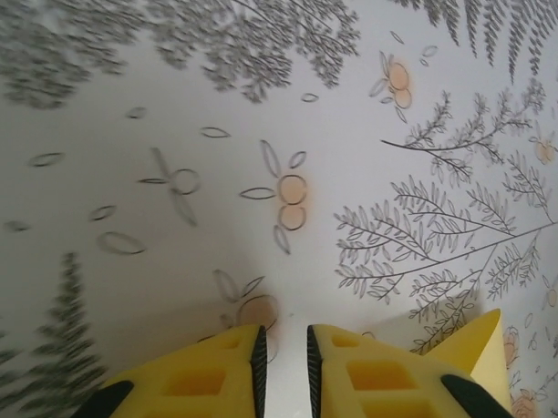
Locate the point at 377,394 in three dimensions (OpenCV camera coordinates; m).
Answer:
(0.016, 0.031, 0.058)

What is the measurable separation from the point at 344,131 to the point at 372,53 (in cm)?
3.1

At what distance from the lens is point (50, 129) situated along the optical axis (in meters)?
0.075

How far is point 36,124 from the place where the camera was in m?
0.074

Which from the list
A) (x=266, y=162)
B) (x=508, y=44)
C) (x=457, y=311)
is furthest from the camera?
(x=508, y=44)

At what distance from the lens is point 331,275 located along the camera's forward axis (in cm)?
11.2

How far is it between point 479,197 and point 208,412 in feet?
0.464

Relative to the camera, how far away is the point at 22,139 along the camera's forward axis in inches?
2.86

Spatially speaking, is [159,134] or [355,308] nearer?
[159,134]

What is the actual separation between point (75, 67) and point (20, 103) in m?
0.013

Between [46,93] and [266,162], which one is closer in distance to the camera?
[46,93]

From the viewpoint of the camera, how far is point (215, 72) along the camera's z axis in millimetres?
93

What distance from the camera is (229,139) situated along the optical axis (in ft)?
0.312

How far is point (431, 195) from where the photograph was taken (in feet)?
0.447

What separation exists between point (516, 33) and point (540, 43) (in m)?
0.022

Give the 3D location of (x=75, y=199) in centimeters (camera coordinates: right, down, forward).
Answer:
(-4.5, -0.2, 7.7)

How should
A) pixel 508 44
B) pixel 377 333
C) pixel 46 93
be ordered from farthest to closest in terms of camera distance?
1. pixel 508 44
2. pixel 377 333
3. pixel 46 93

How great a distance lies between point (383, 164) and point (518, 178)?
9.1 cm

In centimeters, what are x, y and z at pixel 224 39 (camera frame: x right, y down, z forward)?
(-1.4, -4.5, 9.5)

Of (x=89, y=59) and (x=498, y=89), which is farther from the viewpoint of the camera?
(x=498, y=89)

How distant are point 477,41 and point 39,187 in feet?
0.561

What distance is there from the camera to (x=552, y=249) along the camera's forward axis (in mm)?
185

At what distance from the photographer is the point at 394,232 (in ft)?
0.413
